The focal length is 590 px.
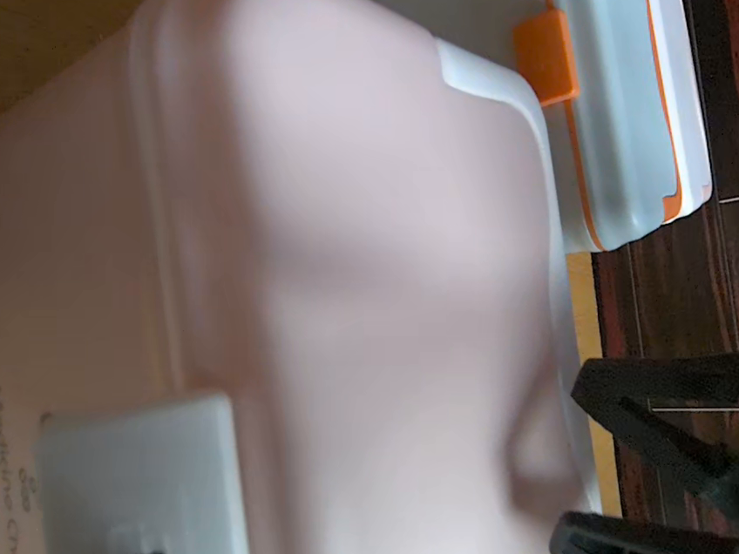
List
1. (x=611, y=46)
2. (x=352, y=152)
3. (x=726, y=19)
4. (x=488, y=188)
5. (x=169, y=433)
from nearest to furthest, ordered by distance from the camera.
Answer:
(x=169, y=433) → (x=352, y=152) → (x=488, y=188) → (x=611, y=46) → (x=726, y=19)

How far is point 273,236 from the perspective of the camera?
117mm

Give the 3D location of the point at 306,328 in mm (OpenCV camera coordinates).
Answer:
(-11, 9, 118)

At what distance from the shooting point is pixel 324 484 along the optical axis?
0.383 ft

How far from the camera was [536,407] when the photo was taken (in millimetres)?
183

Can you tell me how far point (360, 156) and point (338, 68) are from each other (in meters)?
0.02

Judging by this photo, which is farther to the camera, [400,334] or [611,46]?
[611,46]

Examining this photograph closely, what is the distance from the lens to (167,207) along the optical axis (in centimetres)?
12.0

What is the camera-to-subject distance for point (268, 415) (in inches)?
4.47

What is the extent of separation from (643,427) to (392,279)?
10.8cm

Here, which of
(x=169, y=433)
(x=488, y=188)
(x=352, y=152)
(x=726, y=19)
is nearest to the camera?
(x=169, y=433)

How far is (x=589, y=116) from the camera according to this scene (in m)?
0.31

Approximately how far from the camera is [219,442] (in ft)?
0.36

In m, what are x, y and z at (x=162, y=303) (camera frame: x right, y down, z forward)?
(-0.040, 0.005, 0.124)

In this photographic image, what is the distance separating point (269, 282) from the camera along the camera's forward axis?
116 mm

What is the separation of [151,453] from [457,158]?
0.10m

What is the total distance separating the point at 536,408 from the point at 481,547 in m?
0.05

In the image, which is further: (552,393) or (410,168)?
(552,393)

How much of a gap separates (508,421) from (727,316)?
1.967 feet

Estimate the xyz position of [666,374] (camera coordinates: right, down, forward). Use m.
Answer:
(0.102, 0.031, 0.191)

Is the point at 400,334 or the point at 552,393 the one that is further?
the point at 552,393

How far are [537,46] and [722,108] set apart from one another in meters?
0.45

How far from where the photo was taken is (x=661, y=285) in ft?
2.24
